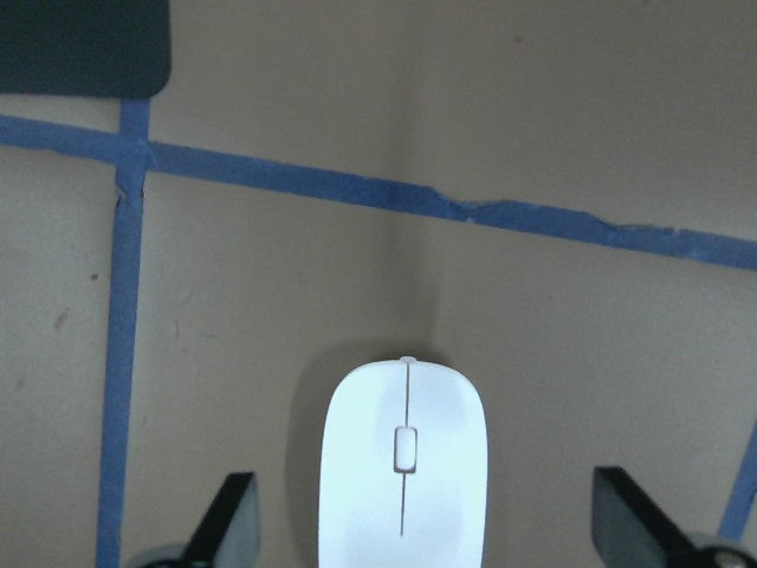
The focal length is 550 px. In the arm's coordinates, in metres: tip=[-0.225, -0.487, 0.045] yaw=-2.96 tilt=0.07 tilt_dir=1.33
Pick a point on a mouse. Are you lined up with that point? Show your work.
Mouse: at (403, 452)
Where the gripper would land: (419, 449)
Offset right in the image ~ -0.006 m
Offset up in the image ~ -0.001 m
Image right, in the arm's axes = (cos(yaw), sin(yaw)) = (cos(-2.96), sin(-2.96)) = (-0.984, -0.181)
Image up, in the arm's axes = (-sin(yaw), cos(yaw)) = (0.181, -0.984)
Move = offset right * image right + offset up * image up = -0.006 * (-0.984, -0.181) + (-0.001) * (0.181, -0.984) = (0.006, 0.002) m
Goal = tip + move = (-0.225, -0.487) + (0.006, 0.002) = (-0.219, -0.485) m
Distance to move = sqrt(0.006**2 + 0.002**2) = 0.006 m
Lined up (within 0.02 m)? 0.006 < 0.02, so yes
